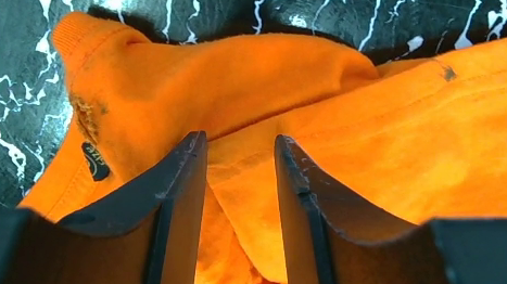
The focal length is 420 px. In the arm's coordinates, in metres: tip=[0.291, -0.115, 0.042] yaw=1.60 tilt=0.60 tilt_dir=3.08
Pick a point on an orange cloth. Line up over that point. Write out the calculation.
Orange cloth: pixel (477, 130)
Where the gripper would land: (240, 144)
Error right in the image ≈ 0.098 m
Error up in the image ≈ -0.001 m
Image right, in the arm's axes = (cos(yaw), sin(yaw)) = (cos(1.60), sin(1.60)) = (-0.029, 1.000)
Image up, in the arm's axes = (-sin(yaw), cos(yaw)) = (-1.000, -0.029)
Move = error right × image right + error up × image up = 0.098 × (-0.029, 1.000) + (-0.001) × (-1.000, -0.029) = (-0.002, 0.098) m
Target = tip + move = (0.291, -0.115) + (-0.002, 0.098) = (0.289, -0.017) m
Length of the move = √((-0.002)² + 0.098²) = 0.098 m
Lined up to begin with (within 0.02 m)? 0.098 ≥ 0.02, so no
